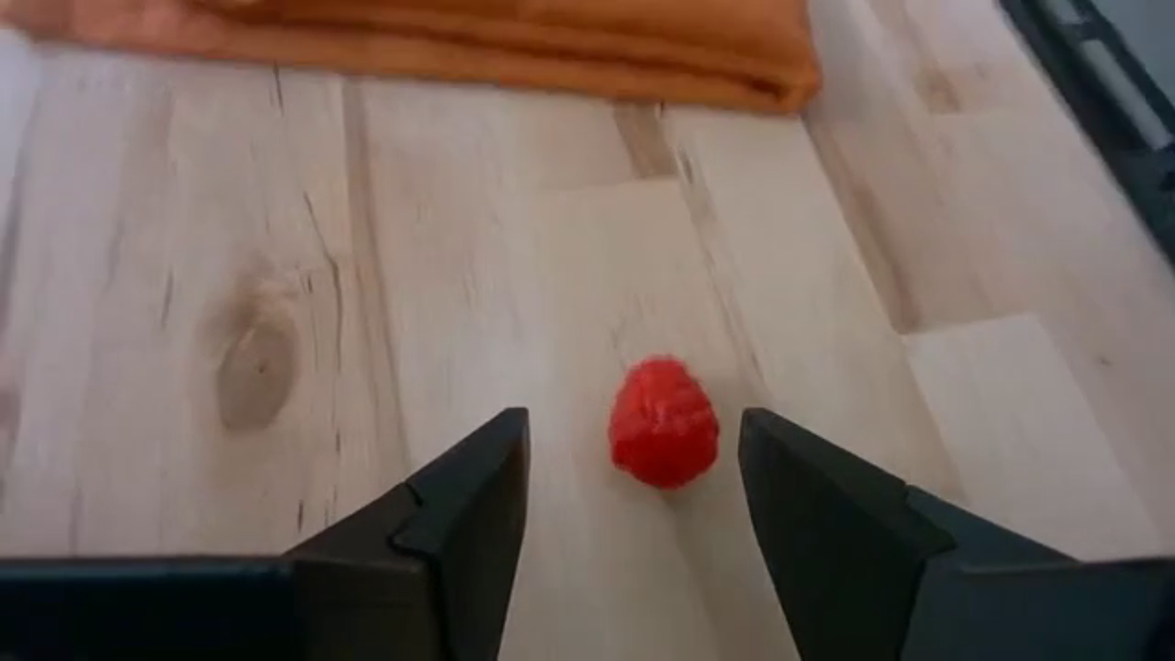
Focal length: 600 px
| grip width for the small red berry | 1 inch |
| the orange cloth @ (704,52) distance from the small red berry @ (663,425) | 5 inches |
